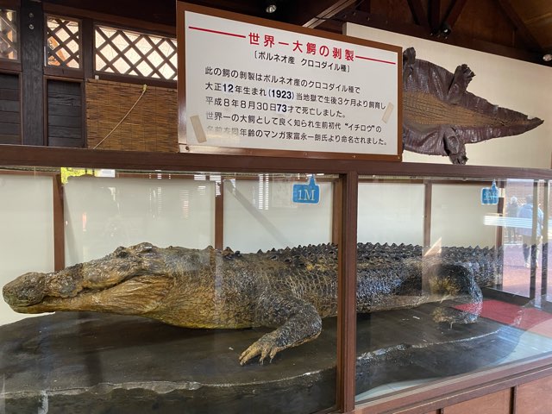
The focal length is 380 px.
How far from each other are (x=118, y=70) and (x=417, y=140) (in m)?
1.86

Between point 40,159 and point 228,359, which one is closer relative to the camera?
point 40,159

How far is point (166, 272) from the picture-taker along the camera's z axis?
1.40 metres

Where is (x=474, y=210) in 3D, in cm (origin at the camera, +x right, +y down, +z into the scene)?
(116, 2, 220)

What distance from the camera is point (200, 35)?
0.95 meters

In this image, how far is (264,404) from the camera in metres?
1.17

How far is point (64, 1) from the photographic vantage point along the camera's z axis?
7.24 ft

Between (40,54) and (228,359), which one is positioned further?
(40,54)

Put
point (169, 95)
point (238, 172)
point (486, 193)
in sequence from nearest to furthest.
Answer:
point (238, 172), point (486, 193), point (169, 95)

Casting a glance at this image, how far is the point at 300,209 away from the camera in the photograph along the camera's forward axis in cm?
175

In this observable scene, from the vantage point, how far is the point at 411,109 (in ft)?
5.74

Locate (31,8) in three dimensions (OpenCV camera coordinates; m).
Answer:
(-1.38, -1.12, 2.13)

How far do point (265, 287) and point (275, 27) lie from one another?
101 cm

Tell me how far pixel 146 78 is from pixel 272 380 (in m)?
2.04

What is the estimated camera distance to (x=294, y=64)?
1068mm

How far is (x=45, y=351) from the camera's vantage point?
1231 millimetres

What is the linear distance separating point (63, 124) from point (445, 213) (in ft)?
7.82

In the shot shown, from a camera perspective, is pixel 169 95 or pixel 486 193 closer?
pixel 486 193

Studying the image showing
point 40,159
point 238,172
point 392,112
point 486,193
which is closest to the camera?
point 40,159

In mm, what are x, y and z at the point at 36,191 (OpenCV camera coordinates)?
(-802, -53, 1267)

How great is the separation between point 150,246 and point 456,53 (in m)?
3.19

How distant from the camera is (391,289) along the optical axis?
1.90m

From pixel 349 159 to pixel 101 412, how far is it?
3.30 feet
